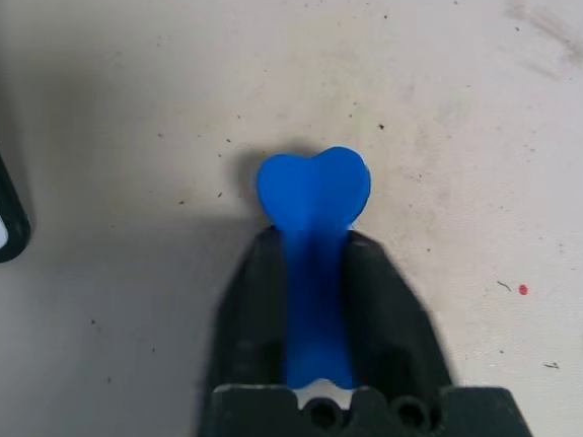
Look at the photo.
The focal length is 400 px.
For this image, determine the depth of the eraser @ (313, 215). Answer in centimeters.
about 11.5 cm
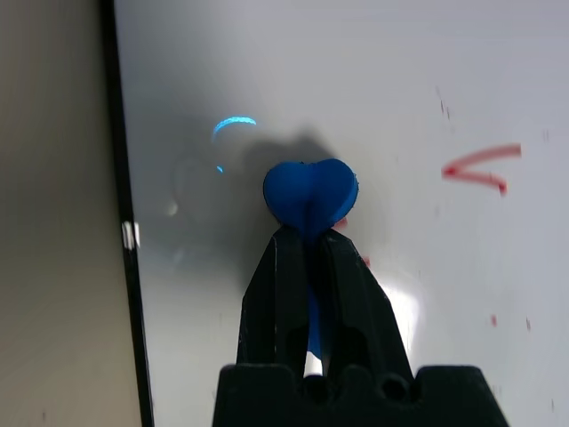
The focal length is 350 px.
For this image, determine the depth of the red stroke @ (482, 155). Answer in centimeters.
about 14.0 cm
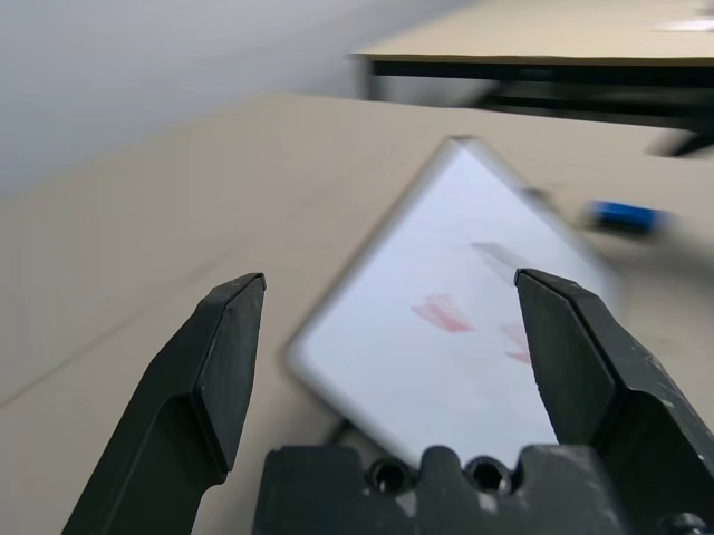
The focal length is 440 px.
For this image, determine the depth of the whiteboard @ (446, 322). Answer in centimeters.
about 27.8 cm
